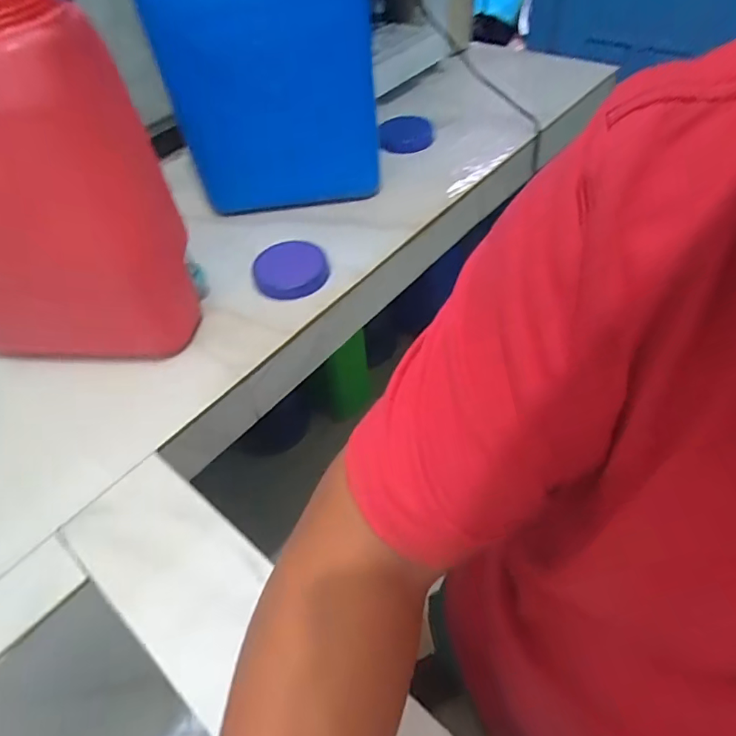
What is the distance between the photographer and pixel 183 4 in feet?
2.329

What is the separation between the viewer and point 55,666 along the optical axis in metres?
0.531

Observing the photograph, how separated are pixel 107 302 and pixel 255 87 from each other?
1.844 feet

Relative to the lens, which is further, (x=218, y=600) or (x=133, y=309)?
(x=133, y=309)

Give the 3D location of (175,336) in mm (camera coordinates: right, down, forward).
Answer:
(-287, -47, 753)

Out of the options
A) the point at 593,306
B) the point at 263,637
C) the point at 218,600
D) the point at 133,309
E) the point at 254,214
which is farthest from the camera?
the point at 254,214

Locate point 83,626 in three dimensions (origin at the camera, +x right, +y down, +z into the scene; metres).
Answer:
(-0.297, 0.270, 0.528)

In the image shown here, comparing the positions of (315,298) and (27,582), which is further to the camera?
(315,298)

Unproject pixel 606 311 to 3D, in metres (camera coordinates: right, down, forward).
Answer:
(0.087, -0.021, 0.184)

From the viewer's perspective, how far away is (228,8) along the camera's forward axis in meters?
0.715

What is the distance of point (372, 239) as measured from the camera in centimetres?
85.6

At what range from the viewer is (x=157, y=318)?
723mm

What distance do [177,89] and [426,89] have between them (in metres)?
0.582

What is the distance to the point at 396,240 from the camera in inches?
33.74

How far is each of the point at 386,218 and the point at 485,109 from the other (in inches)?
15.07

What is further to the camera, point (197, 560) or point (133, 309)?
point (133, 309)

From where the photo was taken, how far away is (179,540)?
53.8 cm

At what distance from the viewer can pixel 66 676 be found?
0.548 meters

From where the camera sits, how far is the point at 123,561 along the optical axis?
0.530m

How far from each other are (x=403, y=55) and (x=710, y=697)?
122.4 cm

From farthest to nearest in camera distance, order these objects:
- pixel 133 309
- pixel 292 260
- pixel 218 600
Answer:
pixel 292 260, pixel 133 309, pixel 218 600

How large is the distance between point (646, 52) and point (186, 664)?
8.797 feet

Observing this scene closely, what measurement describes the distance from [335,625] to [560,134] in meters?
1.094
